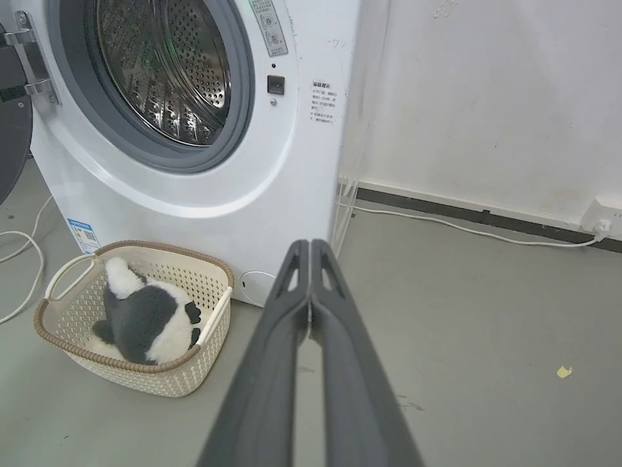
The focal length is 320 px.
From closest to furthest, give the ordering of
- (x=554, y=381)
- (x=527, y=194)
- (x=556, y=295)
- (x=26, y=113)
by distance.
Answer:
(x=26, y=113) < (x=554, y=381) < (x=556, y=295) < (x=527, y=194)

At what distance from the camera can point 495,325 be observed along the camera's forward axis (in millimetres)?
724

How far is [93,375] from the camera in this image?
1.885ft

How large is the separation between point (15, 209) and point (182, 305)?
2.693 feet

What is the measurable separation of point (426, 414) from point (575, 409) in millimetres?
287

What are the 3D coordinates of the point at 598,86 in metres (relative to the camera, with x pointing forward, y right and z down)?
(0.721, 0.661, -0.337)

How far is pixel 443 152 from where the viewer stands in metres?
0.904

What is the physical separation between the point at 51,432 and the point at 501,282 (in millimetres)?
992

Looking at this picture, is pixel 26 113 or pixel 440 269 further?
pixel 440 269

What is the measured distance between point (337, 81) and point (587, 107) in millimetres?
749

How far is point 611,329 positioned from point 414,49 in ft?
2.631

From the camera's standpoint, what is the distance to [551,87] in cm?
74.7

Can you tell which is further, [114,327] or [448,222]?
[448,222]

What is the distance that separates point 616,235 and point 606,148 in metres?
0.268

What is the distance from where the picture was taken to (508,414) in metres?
0.577

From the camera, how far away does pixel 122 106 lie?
55.9 cm

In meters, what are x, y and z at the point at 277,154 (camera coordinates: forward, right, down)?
(0.462, -0.050, -0.115)

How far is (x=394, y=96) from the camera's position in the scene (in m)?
0.850

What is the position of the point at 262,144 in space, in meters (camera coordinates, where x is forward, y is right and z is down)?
(0.461, -0.071, -0.129)

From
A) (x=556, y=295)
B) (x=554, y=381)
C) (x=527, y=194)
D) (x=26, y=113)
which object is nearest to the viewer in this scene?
(x=26, y=113)

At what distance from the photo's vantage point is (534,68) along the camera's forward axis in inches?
28.89

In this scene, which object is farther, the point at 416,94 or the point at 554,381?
the point at 416,94

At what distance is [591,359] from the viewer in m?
0.669
